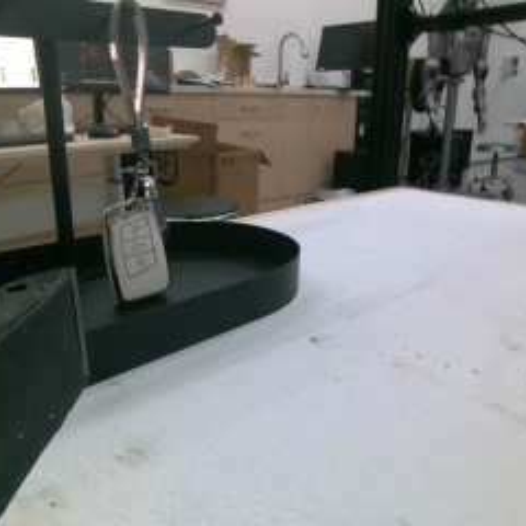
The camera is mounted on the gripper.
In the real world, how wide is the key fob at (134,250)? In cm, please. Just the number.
3.8
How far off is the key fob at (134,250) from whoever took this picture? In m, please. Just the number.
0.310
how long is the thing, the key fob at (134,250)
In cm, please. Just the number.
6.3
